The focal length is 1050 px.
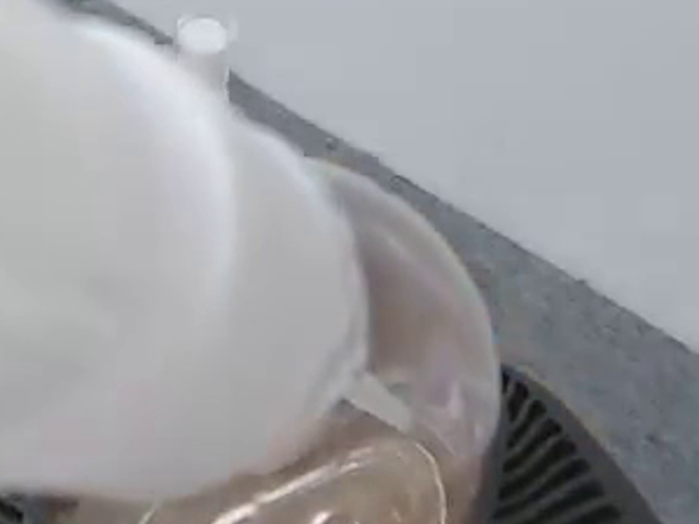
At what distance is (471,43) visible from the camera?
0.515m

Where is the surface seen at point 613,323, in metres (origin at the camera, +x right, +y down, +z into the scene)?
(0.127, 0.029, 0.515)

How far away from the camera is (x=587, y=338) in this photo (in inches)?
19.70

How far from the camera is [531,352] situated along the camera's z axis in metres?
0.479

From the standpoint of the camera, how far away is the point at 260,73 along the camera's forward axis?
0.586 metres

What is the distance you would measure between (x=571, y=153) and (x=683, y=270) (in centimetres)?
7.6

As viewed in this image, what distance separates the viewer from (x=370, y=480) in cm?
10.8

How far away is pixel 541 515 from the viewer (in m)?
0.102

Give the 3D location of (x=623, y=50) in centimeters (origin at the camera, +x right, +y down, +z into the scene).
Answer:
(12.5, -9.7, 47.9)

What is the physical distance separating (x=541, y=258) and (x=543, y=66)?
0.099 metres

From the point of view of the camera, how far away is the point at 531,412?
0.116 metres

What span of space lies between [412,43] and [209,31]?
24.5 cm

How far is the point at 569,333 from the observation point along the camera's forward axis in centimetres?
49.7

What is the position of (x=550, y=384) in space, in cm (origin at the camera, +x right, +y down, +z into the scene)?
(8.7, 5.3, 46.5)

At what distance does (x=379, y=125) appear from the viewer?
561 millimetres
